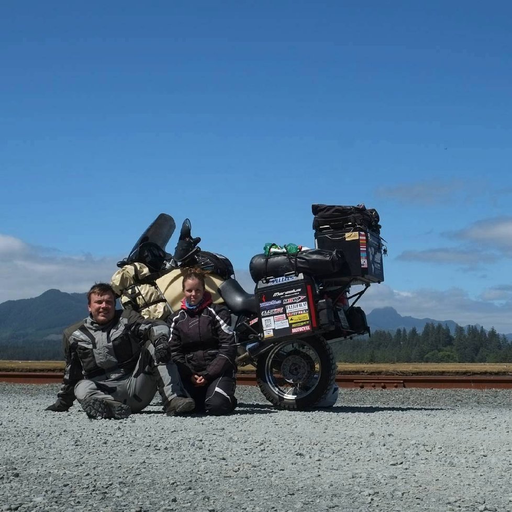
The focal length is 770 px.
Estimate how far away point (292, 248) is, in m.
8.906
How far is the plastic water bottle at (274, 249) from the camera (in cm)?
902.3
